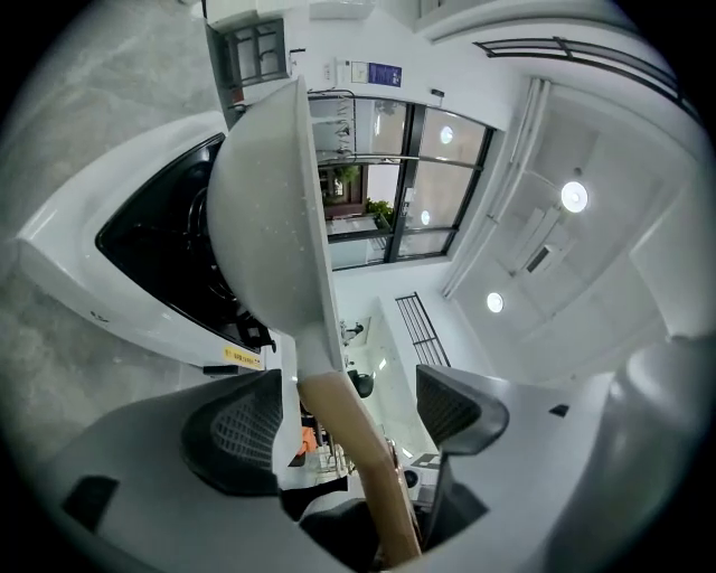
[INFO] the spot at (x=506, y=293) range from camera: 11.1 ft
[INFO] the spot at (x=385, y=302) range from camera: 15.9 ft
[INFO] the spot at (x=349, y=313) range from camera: 17.5 ft
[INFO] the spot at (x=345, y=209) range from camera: 10.1 ft
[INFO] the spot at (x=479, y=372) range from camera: 11.8 ft
